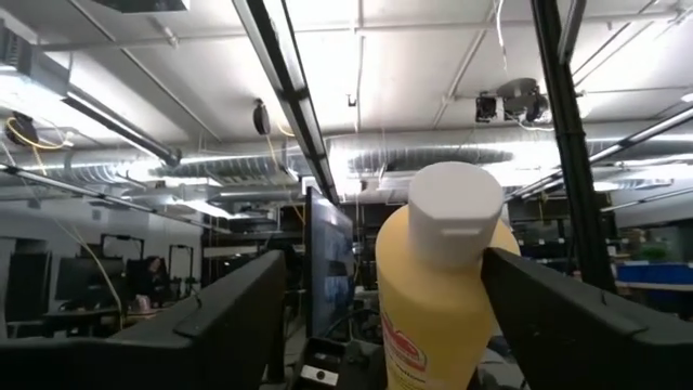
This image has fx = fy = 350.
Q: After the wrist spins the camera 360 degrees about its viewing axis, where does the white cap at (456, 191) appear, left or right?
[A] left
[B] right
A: [B] right
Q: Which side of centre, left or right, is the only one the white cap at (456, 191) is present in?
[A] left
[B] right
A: [B] right
